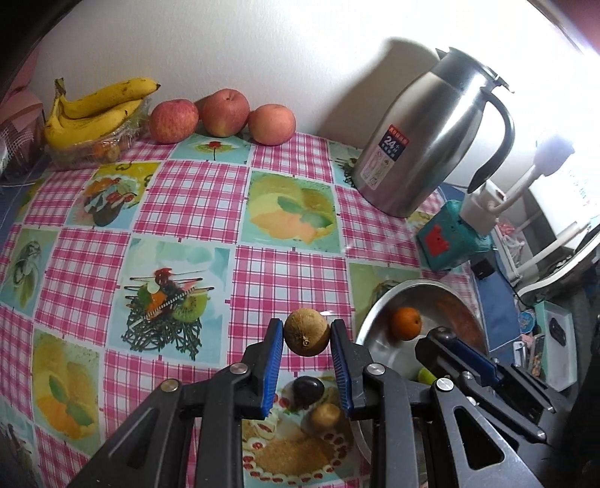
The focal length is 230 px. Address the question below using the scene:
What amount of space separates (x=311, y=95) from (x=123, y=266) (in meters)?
0.371

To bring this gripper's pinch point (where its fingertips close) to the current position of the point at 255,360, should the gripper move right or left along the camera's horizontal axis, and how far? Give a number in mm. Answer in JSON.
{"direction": "left", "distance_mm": 19}

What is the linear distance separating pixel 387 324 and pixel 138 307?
26.0 cm

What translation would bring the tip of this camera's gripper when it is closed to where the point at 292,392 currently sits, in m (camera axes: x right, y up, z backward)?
(-0.010, -0.081, -0.056)

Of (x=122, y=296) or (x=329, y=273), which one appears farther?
(x=329, y=273)

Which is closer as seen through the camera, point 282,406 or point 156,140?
point 282,406

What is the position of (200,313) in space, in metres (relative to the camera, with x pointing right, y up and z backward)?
(-0.095, -0.045, -0.194)

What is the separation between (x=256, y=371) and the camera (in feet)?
0.254

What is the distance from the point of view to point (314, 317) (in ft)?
0.387

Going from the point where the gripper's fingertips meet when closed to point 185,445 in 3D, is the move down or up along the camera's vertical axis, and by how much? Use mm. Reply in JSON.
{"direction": "down", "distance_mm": 22}

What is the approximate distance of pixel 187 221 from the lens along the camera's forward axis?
0.229 meters

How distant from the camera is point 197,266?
0.697 feet

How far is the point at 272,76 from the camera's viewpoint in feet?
0.905

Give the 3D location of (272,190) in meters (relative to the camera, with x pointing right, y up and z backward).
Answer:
(-0.040, 0.094, -0.282)

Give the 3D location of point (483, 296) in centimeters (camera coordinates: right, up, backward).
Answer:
(33.1, -5.9, -32.8)

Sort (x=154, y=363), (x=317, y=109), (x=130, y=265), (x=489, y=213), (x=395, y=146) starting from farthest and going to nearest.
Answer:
(x=317, y=109) → (x=395, y=146) → (x=489, y=213) → (x=130, y=265) → (x=154, y=363)

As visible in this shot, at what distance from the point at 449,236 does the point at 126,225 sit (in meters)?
0.404

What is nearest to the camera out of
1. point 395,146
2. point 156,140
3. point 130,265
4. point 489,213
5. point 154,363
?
point 154,363

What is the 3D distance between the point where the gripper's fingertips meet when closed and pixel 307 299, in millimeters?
102

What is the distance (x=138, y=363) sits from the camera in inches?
6.03

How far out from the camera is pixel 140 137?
270 millimetres

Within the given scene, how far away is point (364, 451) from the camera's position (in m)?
0.145

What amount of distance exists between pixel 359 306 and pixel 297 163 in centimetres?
22.7

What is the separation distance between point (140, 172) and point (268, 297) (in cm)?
24.5

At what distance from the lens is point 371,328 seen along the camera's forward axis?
205mm

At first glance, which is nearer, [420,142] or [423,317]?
[420,142]

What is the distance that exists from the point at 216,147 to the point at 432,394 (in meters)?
0.368
